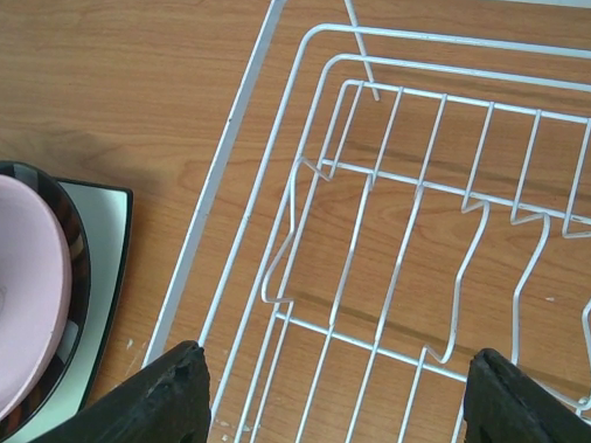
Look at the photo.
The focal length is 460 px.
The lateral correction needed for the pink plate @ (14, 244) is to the left.
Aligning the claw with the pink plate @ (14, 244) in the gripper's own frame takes 25.8 centimetres to the left and 11.9 centimetres down.
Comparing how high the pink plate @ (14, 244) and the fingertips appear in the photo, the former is higher.
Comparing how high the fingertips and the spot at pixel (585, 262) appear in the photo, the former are lower.
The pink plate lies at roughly 35.8 centimetres from the camera.
